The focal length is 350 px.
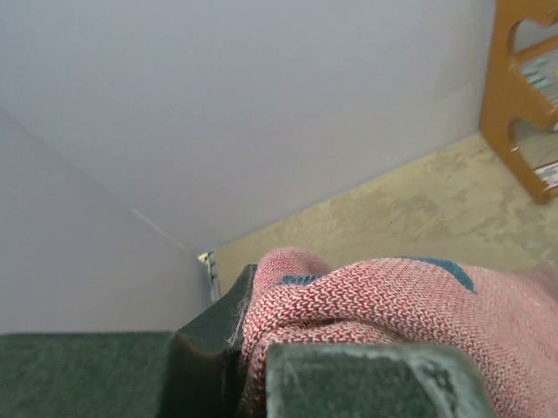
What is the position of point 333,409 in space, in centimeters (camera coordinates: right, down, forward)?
(0.5, 1.7, 2.9)

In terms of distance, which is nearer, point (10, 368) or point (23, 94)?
point (10, 368)

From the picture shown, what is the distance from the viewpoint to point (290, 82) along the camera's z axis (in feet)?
1.64

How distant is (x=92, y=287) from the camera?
17.17 inches

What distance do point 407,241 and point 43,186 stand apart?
0.56 meters

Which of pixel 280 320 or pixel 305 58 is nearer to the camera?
pixel 280 320

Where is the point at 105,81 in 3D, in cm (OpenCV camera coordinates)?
(-21.7, -16.0, 43.2)

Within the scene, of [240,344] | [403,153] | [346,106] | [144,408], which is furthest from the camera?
[403,153]

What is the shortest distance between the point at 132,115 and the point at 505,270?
596mm

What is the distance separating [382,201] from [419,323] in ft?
2.04

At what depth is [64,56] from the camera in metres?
0.40

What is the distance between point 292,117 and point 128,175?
0.28 meters

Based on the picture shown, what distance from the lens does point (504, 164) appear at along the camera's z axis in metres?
0.61

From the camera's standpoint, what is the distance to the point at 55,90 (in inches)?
16.76

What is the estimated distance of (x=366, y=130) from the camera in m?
0.60

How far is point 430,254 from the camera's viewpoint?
58.0cm

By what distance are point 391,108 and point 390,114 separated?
11mm

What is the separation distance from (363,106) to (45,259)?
0.49 metres

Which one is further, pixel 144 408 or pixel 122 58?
pixel 122 58

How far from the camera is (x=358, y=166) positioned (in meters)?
0.67

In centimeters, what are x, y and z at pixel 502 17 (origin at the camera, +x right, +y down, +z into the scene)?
(30.5, -26.2, 46.6)

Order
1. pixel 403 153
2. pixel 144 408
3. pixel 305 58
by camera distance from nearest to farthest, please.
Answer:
pixel 144 408 → pixel 305 58 → pixel 403 153

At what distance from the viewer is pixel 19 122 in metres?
0.44
